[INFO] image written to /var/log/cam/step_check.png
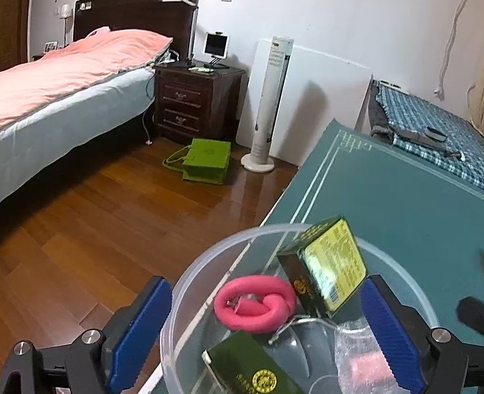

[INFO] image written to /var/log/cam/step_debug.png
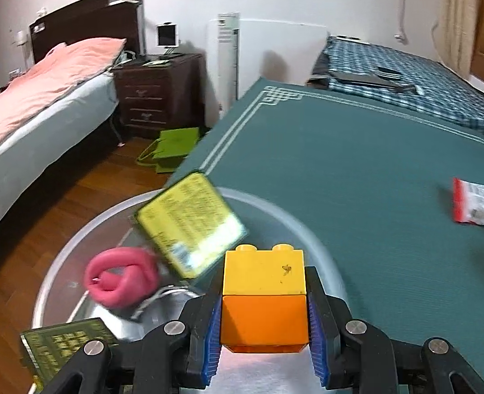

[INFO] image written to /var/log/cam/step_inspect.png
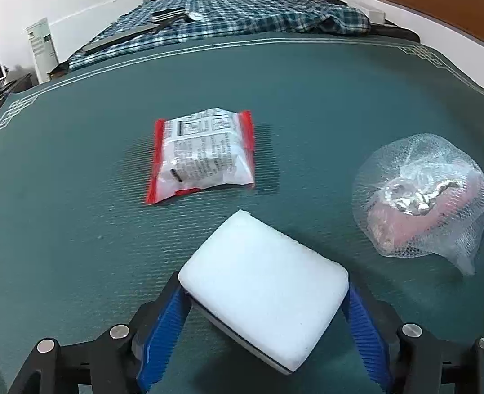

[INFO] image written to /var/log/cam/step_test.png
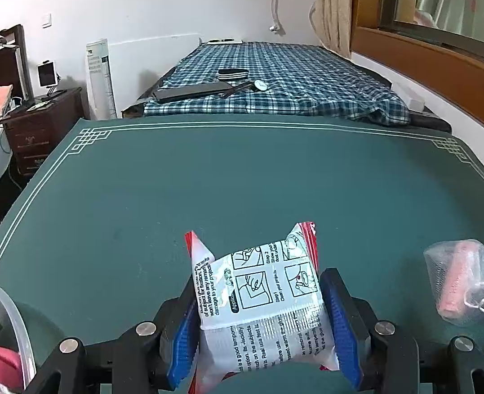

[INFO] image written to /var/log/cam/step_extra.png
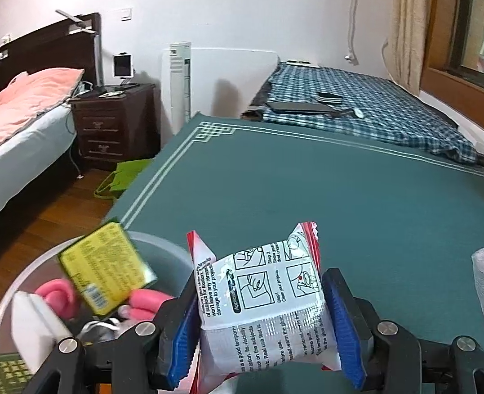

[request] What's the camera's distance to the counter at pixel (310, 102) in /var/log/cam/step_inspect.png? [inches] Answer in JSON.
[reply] {"result_in": 9.1}
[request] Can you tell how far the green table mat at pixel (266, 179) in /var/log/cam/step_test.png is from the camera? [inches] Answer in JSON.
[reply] {"result_in": 12.8}
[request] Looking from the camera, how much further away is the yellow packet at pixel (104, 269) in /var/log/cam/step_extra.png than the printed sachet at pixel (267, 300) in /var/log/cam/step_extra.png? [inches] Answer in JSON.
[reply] {"result_in": 4.1}
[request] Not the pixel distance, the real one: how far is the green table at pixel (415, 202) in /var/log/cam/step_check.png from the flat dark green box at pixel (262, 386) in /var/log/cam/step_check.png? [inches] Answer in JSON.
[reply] {"result_in": 15.1}
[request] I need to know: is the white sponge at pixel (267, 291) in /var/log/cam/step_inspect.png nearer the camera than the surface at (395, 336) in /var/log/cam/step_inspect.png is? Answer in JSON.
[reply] {"result": false}
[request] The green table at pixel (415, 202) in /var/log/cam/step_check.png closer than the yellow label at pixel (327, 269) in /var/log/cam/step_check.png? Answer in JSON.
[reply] {"result": false}
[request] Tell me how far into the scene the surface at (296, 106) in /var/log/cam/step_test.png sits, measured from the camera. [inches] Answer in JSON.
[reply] {"result_in": 18.5}
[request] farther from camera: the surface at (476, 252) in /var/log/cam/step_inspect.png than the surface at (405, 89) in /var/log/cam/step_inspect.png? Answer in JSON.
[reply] {"result": false}
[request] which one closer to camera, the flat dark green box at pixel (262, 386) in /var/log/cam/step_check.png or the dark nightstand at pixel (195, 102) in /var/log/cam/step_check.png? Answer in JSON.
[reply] {"result": "flat dark green box"}
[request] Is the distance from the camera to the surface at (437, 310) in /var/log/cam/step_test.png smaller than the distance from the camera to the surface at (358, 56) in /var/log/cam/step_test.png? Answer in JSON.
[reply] {"result": true}
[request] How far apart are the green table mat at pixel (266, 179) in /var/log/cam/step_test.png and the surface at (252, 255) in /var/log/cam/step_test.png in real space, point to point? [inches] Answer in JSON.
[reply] {"result_in": 8.7}
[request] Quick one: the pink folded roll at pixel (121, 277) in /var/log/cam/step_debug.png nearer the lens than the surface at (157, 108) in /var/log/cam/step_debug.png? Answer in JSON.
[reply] {"result": true}
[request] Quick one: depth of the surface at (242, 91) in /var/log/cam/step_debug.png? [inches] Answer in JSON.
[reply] {"result_in": 69.5}
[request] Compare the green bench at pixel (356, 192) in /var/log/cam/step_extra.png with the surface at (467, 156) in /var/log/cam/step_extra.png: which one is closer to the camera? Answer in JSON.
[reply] {"result": "green bench at pixel (356, 192) in /var/log/cam/step_extra.png"}
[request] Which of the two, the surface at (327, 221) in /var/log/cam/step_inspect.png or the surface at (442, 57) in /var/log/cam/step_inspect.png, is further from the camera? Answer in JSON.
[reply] {"result": "surface at (442, 57) in /var/log/cam/step_inspect.png"}
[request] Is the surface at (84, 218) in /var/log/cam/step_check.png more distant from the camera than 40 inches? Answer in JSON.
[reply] {"result": true}
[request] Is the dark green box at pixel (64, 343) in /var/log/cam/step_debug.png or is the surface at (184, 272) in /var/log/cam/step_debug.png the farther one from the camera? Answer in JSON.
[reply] {"result": "surface at (184, 272) in /var/log/cam/step_debug.png"}
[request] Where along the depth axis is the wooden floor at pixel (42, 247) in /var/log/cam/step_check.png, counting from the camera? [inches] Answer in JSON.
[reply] {"result_in": 39.9}
